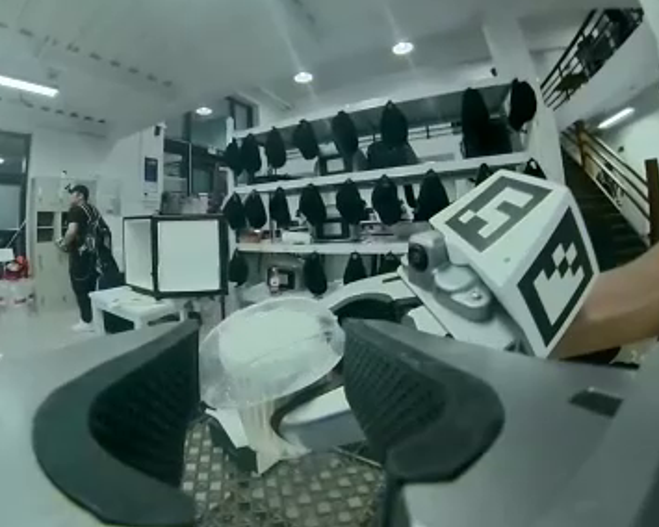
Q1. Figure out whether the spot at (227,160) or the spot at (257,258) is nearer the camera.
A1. the spot at (227,160)

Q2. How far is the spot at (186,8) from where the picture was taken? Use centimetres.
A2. 134 cm, roughly.

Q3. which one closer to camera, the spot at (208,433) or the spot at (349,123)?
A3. The spot at (208,433), by the look of it.

